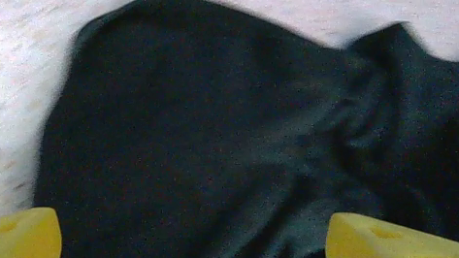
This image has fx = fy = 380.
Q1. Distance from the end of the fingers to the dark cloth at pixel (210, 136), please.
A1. I estimate 0.100 meters.

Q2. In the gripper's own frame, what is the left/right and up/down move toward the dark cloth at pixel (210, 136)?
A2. It's 0.009 meters to the right and 0.034 meters down in the gripper's frame.

